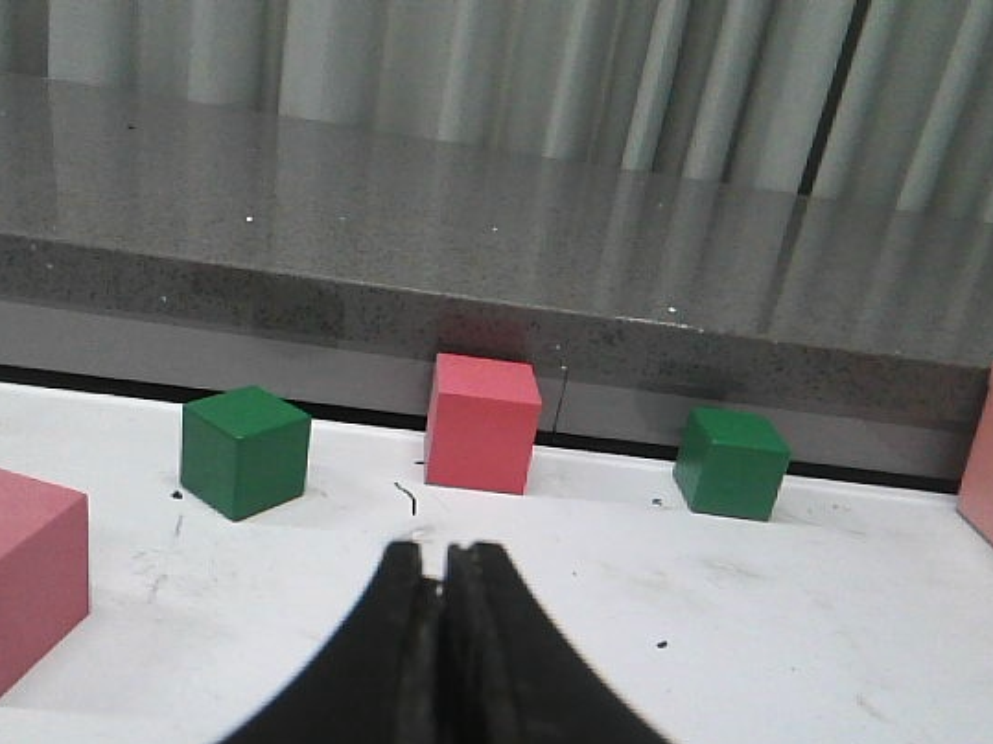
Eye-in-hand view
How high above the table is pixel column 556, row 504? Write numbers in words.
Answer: Zero millimetres
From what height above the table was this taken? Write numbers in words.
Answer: Two hundred fifty-seven millimetres
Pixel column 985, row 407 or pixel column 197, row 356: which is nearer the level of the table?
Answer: Pixel column 197, row 356
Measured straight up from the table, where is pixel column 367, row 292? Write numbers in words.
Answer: Eighty-nine millimetres
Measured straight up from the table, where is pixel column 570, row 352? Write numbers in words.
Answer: Sixty-seven millimetres
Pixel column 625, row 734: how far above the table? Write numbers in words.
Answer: Two hundred four millimetres
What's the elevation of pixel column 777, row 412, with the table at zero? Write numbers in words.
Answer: Forty-four millimetres
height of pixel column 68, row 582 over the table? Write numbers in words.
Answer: Twenty-five millimetres
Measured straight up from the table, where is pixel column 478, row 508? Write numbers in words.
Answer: Zero millimetres
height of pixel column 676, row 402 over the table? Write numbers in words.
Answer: Forty-two millimetres
